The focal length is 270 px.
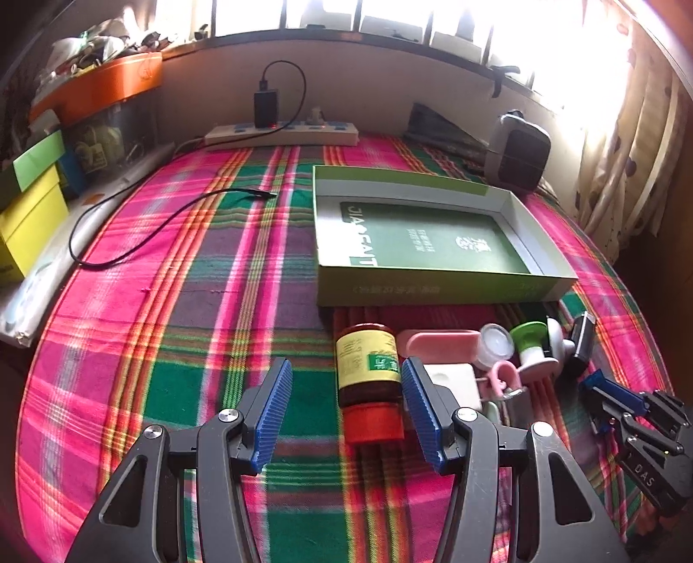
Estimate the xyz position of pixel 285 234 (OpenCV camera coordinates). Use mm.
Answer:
(-51, -50, 216)

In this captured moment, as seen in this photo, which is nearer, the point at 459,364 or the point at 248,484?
the point at 248,484

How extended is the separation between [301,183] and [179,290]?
0.178m

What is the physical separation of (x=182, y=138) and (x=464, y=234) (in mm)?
555

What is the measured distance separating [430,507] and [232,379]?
126mm

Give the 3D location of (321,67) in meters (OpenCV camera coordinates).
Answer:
(-0.045, -0.419, 0.360)

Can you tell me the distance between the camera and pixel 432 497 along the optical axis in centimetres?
10.1

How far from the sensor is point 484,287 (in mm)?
172

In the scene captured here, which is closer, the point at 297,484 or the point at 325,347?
the point at 297,484

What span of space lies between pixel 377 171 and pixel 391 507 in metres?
0.270

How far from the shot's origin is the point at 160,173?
29.7 centimetres

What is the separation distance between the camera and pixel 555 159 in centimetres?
48.7

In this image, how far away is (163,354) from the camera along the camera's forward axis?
134 millimetres

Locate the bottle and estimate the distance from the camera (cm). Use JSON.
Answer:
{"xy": [370, 380], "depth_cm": 11.2}

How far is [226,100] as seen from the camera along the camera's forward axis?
377 millimetres

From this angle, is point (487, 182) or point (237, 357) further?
point (487, 182)

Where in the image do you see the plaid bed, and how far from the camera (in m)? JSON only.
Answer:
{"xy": [182, 303], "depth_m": 0.160}

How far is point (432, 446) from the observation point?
0.231 ft

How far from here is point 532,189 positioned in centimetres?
35.9
